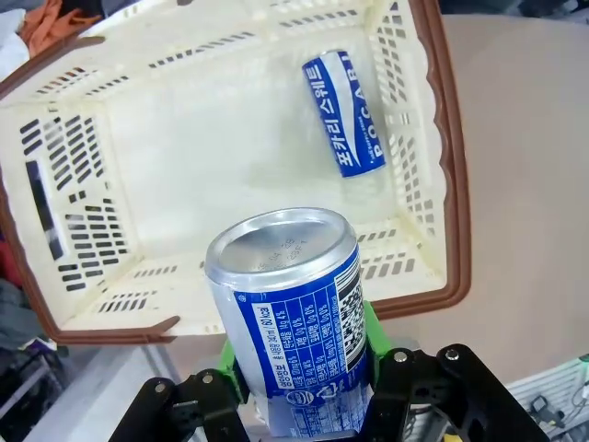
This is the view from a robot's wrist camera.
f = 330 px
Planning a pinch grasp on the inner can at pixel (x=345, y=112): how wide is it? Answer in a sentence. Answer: The breadth of the inner can at pixel (x=345, y=112) is about 0.050m.
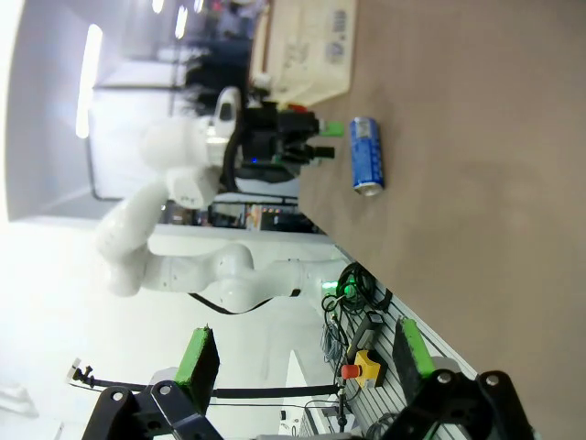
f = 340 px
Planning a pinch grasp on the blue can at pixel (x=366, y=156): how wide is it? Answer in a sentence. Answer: The breadth of the blue can at pixel (x=366, y=156) is about 0.051m.
